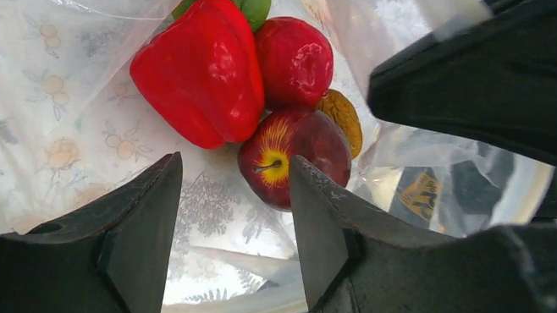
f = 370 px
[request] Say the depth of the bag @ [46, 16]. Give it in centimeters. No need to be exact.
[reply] 23 cm
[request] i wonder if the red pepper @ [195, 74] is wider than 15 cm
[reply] no
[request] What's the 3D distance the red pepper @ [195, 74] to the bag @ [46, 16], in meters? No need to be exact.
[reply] 0.11 m
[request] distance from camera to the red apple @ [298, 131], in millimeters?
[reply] 230 mm
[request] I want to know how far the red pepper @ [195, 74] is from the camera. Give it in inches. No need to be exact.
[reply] 8 in
